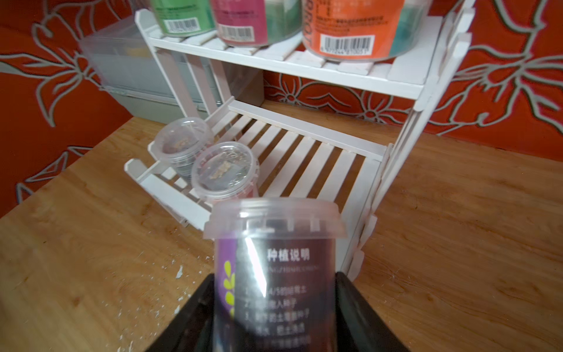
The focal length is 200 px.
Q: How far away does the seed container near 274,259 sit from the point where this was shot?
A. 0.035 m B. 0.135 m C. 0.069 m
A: C.
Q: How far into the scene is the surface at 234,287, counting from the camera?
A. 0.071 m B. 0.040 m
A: A.
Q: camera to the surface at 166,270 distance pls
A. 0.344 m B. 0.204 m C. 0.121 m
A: A.
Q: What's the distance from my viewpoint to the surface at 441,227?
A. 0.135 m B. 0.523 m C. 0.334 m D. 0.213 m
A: C.
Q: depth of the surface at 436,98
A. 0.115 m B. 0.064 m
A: A.
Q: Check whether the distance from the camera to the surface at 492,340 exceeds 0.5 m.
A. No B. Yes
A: A.
